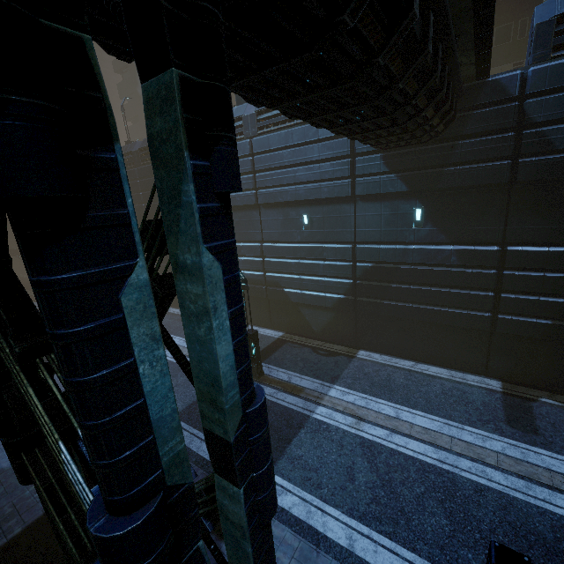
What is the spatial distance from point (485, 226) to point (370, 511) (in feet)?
35.7

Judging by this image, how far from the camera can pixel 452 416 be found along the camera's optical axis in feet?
35.1

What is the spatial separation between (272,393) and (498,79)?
1481cm

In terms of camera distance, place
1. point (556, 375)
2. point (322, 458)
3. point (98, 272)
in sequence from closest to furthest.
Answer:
point (98, 272), point (322, 458), point (556, 375)

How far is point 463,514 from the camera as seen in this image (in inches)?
294

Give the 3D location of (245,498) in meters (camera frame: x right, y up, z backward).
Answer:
(-0.31, -1.84, -2.40)

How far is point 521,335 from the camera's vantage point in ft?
37.5

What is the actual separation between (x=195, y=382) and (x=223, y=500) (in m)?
1.21

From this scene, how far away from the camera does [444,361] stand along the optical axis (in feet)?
44.6

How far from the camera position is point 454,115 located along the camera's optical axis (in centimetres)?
1010

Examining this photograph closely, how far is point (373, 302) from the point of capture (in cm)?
1458

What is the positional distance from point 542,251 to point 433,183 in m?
4.64

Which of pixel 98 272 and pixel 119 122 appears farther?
pixel 119 122

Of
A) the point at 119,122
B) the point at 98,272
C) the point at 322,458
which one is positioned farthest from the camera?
the point at 119,122

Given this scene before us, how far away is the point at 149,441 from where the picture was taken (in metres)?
1.60

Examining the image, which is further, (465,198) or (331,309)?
(331,309)

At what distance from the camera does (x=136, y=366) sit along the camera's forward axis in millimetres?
1496

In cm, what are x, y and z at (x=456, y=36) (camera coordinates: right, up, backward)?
(436, 614, -706)

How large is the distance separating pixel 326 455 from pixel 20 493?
9966 millimetres

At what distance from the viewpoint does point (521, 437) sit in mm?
9570

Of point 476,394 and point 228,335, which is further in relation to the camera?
point 476,394

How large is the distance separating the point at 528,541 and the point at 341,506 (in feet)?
14.5

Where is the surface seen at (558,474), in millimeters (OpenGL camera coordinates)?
(8082, -5633, -8250)
